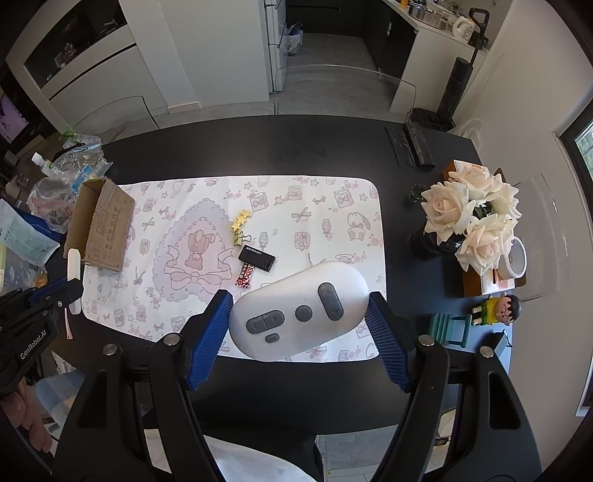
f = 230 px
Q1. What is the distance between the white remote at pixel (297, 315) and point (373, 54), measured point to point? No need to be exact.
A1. The distance separating the white remote at pixel (297, 315) and point (373, 54) is roughly 271 cm.

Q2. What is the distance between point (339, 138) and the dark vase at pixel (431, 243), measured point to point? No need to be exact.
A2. The distance separating point (339, 138) and the dark vase at pixel (431, 243) is roughly 35 cm.

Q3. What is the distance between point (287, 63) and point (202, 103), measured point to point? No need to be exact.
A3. The distance separating point (287, 63) and point (202, 103) is roughly 92 cm.

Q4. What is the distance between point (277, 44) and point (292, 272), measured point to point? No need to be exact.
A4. The distance separating point (277, 44) and point (292, 272) is roughly 157 cm.

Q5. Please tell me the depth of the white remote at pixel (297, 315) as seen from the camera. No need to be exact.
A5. The white remote at pixel (297, 315) has a depth from the camera of 10 cm.

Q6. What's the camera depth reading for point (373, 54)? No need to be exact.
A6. The z-distance from the camera to point (373, 54) is 177 cm.

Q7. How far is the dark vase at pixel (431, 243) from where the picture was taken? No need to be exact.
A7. In camera coordinates, the dark vase at pixel (431, 243) has a depth of 39 cm.

